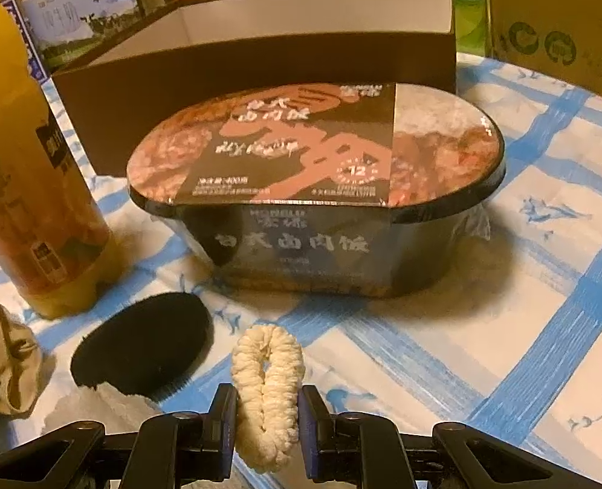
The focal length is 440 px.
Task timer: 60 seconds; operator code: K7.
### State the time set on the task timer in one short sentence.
The task timer is set to 60 seconds.

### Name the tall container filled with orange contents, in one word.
Bottle

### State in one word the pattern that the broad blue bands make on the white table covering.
Stripes

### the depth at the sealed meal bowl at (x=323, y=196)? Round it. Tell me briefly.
0.19 m from the camera.

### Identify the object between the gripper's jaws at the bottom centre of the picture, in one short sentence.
It is a cream-coloured braided loop.

